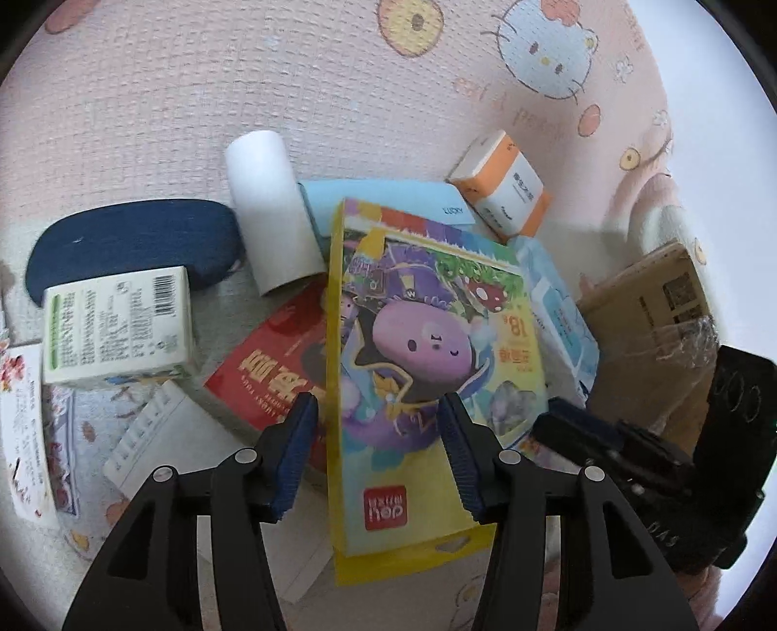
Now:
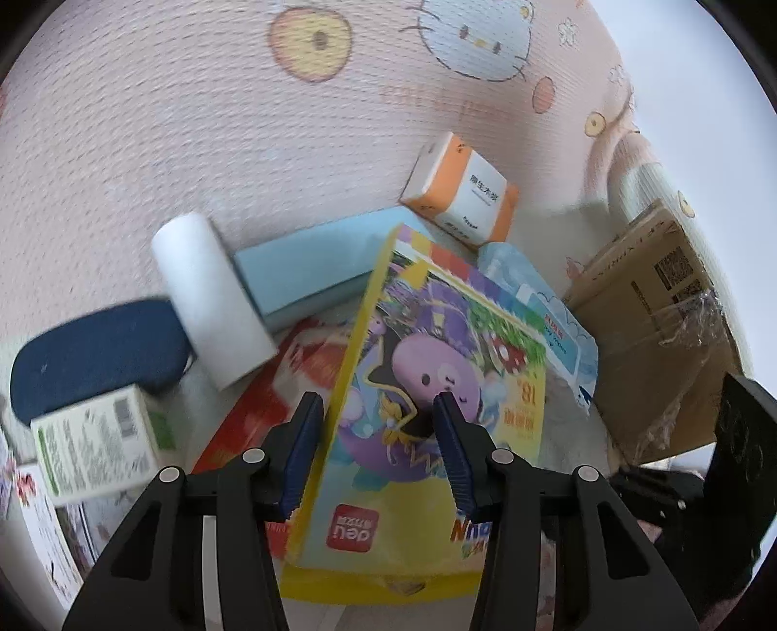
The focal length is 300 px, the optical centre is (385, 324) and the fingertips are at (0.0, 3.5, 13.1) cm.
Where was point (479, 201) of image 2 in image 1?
[517, 196]
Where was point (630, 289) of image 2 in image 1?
[637, 303]
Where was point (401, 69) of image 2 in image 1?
[475, 66]
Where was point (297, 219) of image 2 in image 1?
[360, 169]
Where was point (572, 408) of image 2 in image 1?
[572, 395]
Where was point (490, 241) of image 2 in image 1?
[520, 234]
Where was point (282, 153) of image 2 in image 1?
[363, 107]
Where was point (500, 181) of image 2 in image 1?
[538, 185]
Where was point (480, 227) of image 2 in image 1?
[514, 219]
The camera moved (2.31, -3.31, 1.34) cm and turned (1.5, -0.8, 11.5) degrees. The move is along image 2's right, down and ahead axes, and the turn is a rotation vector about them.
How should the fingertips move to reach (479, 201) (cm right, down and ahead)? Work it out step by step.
In image 1: (517, 196)
Lens distortion: too large to triangulate
Estimated depth: about 24.7 cm
Right of the camera: about 8.6 cm
Down from the camera: about -11.2 cm
From the fingertips = (right, down, depth) - fingertips = (8.6, -11.2, 24.7) - (0.0, 3.5, 13.1) = (8.6, -14.7, 11.6) cm
If I closed now, would that point be between the fingertips? no
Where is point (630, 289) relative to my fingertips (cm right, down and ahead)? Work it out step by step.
In image 1: (637, 303)
Lens distortion: too large to triangulate
Estimated depth: about 19.9 cm
Right of the camera: about 21.8 cm
Down from the camera: about -3.1 cm
From the fingertips = (right, down, depth) - fingertips = (21.8, -3.1, 19.9) - (0.0, 3.5, 13.1) = (21.8, -6.6, 6.8) cm
If I closed now, would that point be between the fingertips? no
